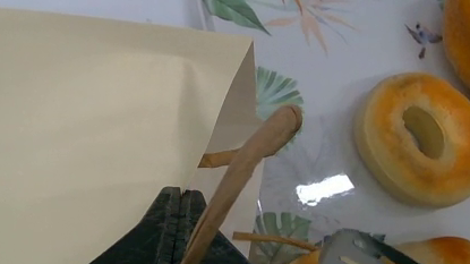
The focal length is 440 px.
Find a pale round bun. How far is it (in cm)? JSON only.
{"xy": [420, 136], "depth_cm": 30.8}
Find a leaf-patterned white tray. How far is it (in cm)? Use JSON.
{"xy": [338, 3], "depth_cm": 36.1}
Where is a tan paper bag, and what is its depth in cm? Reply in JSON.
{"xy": [6, 139], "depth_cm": 25.5}
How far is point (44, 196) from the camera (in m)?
0.24
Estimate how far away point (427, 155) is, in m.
0.30
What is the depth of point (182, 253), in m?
0.09
